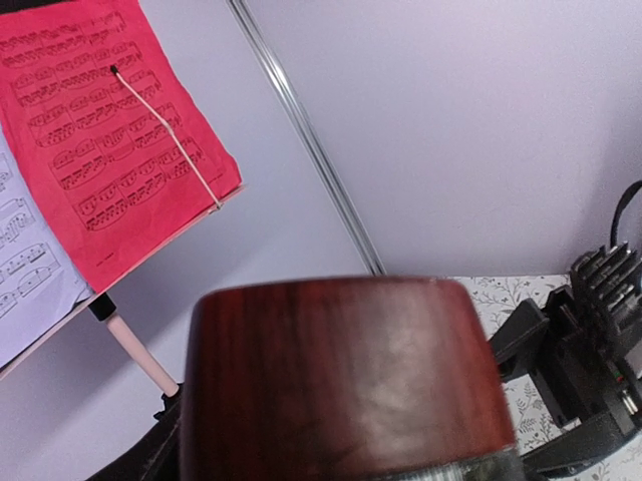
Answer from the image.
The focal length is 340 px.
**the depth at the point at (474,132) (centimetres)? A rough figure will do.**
Maybe 60 cm.

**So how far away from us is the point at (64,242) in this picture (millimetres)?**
Approximately 235 mm.

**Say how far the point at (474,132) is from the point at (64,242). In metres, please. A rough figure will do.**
That's roughly 0.66 m.

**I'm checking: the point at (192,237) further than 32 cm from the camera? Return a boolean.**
true

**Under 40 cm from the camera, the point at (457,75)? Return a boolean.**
false

